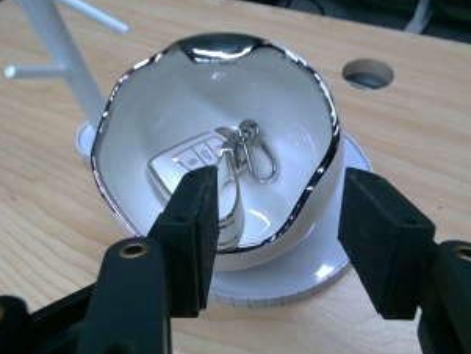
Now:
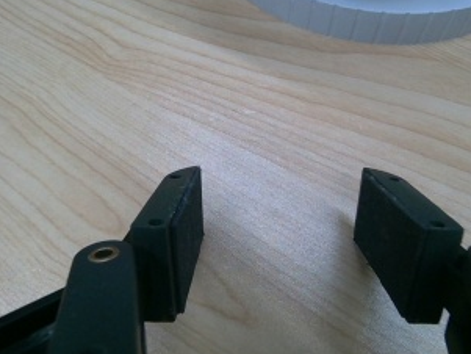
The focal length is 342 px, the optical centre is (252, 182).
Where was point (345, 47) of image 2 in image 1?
[229, 313]
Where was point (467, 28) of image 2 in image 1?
[319, 290]
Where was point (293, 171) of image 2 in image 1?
out of view
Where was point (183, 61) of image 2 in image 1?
hidden
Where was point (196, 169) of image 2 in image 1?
on the gripper
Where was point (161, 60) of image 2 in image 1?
hidden
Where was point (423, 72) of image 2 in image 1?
[283, 336]
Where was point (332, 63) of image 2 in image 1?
[218, 331]
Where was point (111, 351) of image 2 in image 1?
on the gripper
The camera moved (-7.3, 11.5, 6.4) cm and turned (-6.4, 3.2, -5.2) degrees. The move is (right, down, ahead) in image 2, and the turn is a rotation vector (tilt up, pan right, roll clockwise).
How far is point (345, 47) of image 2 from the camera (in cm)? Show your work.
Match in image 1: (229, 313)
Lens distortion: small
With the camera's turn undone = (229, 313) rotated by (6.4, -3.2, 5.2) degrees = (201, 268)
Disparity in y = 268 - 47 = 221 px
Pixels from centre = 268 - 182 = 86 px
Depth = (focal length × move down - pixels from centre × move ahead) / disparity = (342 × 11.5 - 86 × 6.4) / 221 = (3933 - 550.4) / 221 = 3382.6 / 221 = 15.3 cm
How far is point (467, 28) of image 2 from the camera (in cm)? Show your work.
Match in image 1: (319, 290)
Lens distortion: small
With the camera's turn undone = (319, 290) rotated by (6.4, -3.2, 5.2) degrees = (290, 253)
Disparity in y = 253 - 28 = 225 px
Pixels from centre = 253 - 182 = 71 px
Depth = (focal length × move down - pixels from centre × move ahead) / disparity = (342 × 11.5 - 71 × 6.4) / 225 = (3933 - 454.4) / 225 = 3478.6 / 225 = 15.5 cm
